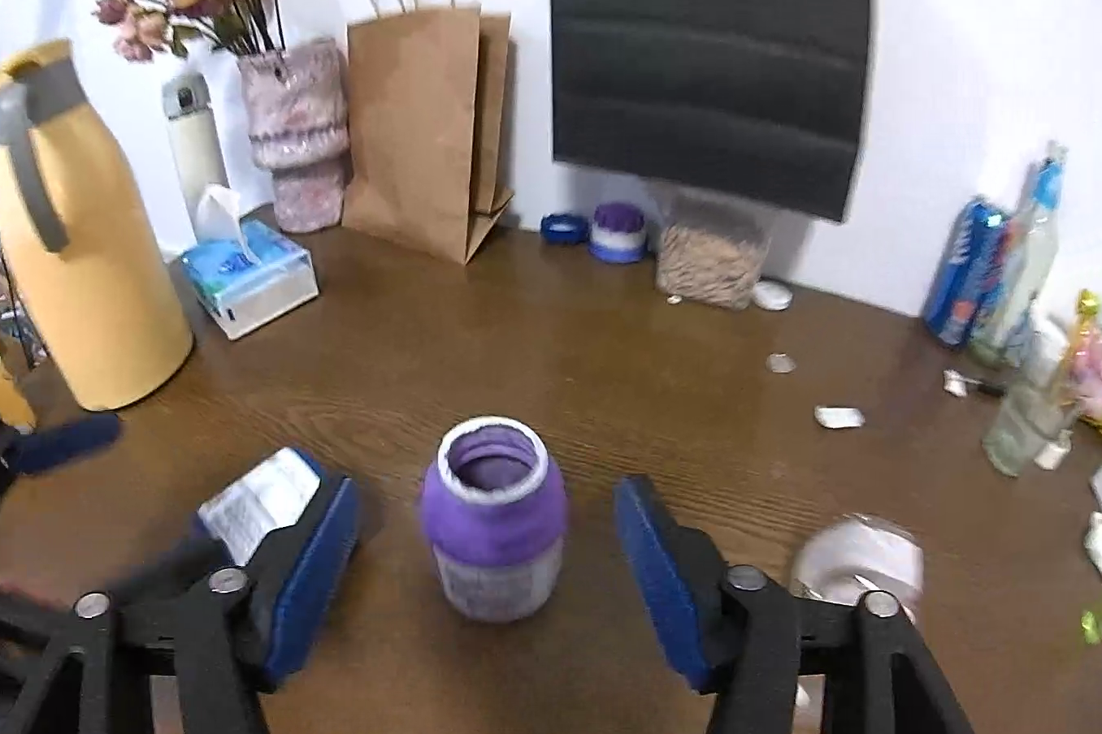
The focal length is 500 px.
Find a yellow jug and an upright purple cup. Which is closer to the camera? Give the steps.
Yellow jug: pixel (80, 252), depth ≈ 27.5 cm
Upright purple cup: pixel (496, 520), depth ≈ 17.8 cm
Comparison: 17.8 < 27.5
Answer: upright purple cup
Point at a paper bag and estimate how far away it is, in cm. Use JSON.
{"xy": [426, 131], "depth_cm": 47.4}
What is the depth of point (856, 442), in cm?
29.7
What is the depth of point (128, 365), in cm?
34.1
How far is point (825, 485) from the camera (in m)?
0.272
